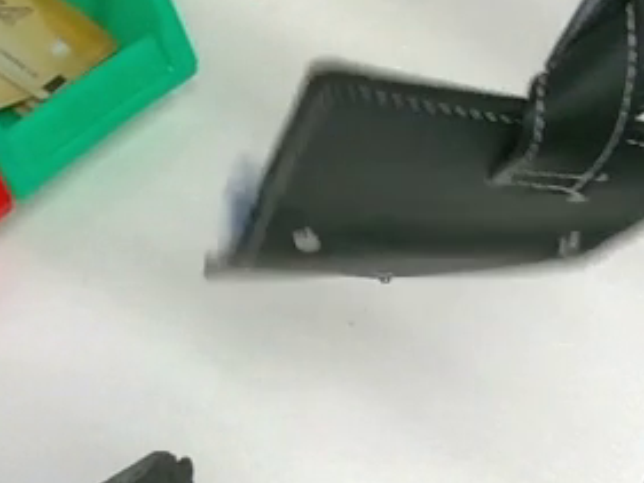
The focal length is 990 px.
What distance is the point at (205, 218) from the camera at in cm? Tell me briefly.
Roughly 51.2 cm from the viewpoint.
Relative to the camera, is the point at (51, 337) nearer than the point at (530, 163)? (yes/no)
no
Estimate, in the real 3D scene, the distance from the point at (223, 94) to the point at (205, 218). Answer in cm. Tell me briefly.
8.1 cm
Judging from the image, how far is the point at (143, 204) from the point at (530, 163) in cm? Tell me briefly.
Approximately 34.7 cm.
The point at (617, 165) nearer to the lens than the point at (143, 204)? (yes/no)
yes
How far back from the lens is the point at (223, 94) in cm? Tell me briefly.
The point at (223, 94) sits about 55.7 cm away.
